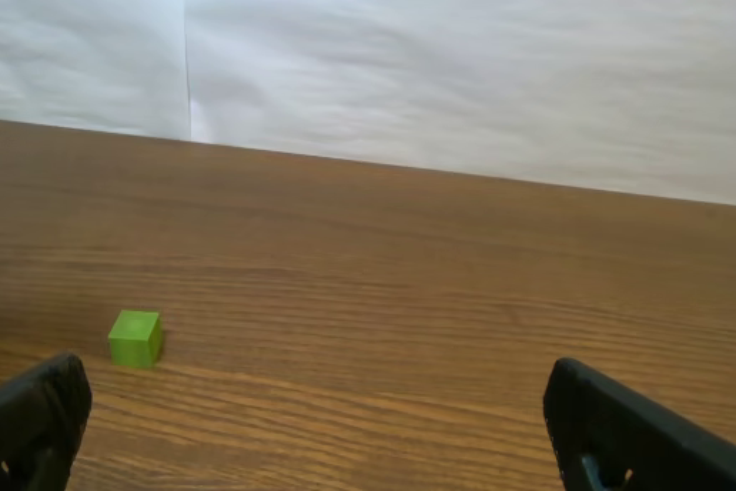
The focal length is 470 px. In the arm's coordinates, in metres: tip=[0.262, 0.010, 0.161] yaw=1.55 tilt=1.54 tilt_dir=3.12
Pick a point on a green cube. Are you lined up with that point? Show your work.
Green cube: at (134, 338)
Where the gripper would land if lowered straight down: below the picture
Gap right in the picture ≈ -0.110 m
Gap up in the picture ≈ 0.158 m
Picture right, in the arm's axes = (cos(yaw), sin(yaw)) = (cos(1.55), sin(1.55)) = (0.021, 1.000)
Picture up, in the arm's axes = (-sin(yaw), cos(yaw)) = (-1.000, 0.021)
Move = gap right × picture right + gap up × picture up = -0.110 × (0.021, 1.000) + 0.158 × (-1.000, 0.021) = (-0.160, -0.107) m
Target = tip + move = (0.262, 0.010) + (-0.160, -0.107) = (0.102, -0.097) m
Distance to move = √((-0.160)² + (-0.107)²) = 0.192 m
Lined up (within 0.02 m)? 0.192 ≥ 0.02, so no
